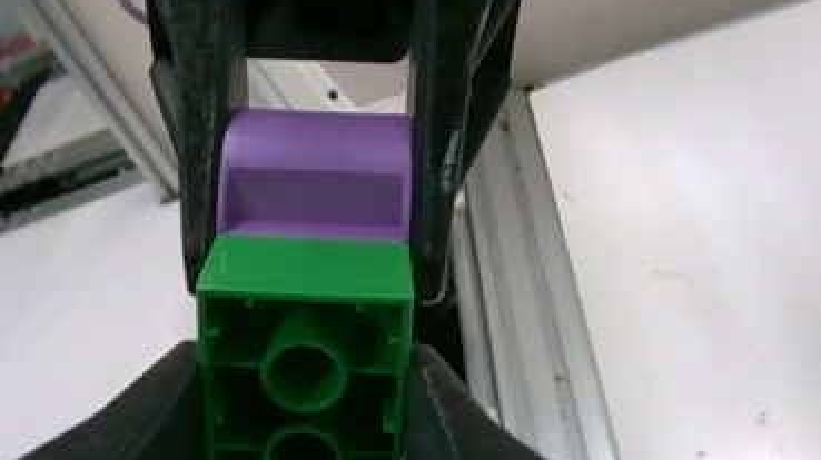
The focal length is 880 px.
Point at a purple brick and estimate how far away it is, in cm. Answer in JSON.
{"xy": [303, 172], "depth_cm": 14.2}
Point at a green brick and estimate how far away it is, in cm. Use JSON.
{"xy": [303, 321], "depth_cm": 12.7}
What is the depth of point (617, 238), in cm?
63.3
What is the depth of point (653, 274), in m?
0.596
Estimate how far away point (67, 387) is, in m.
0.765
